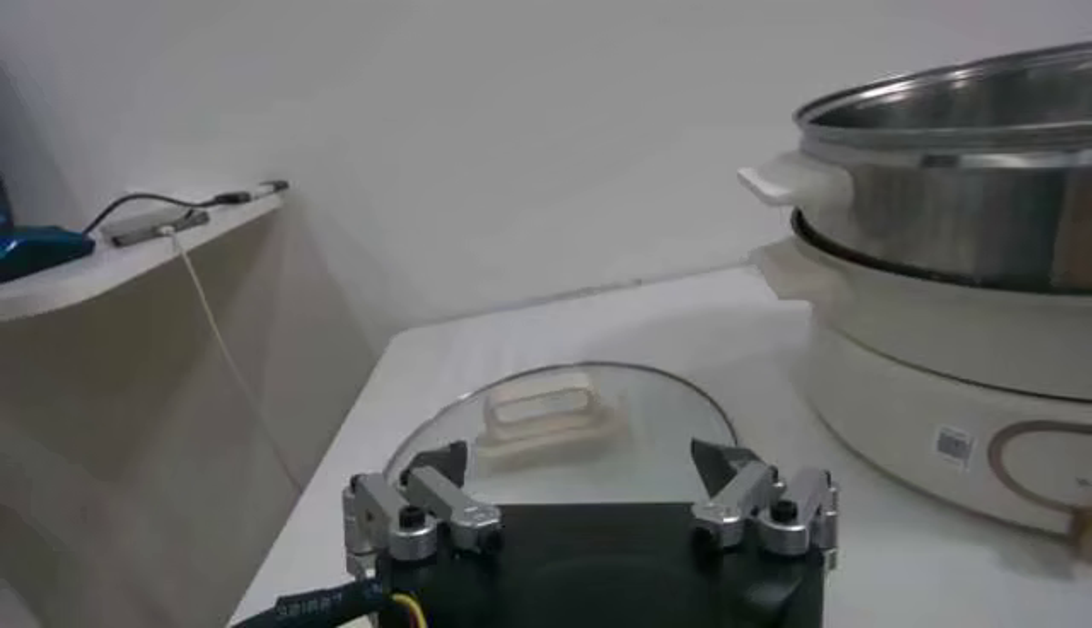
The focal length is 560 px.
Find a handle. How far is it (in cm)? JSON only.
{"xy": [794, 181], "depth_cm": 31.7}
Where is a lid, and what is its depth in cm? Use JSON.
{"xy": [577, 432], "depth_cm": 42.0}
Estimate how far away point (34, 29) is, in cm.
64.1
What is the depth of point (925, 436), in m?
0.314
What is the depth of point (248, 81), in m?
0.656
